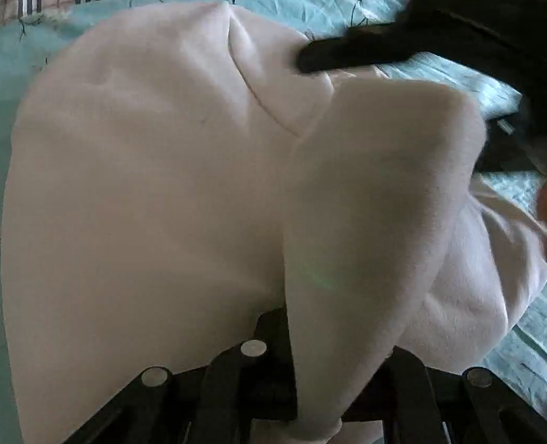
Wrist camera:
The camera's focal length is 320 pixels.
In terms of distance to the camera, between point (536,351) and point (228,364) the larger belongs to point (536,351).
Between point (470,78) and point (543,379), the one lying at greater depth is point (470,78).
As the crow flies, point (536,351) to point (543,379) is 20 millimeters.
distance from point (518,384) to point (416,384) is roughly 137 millimeters
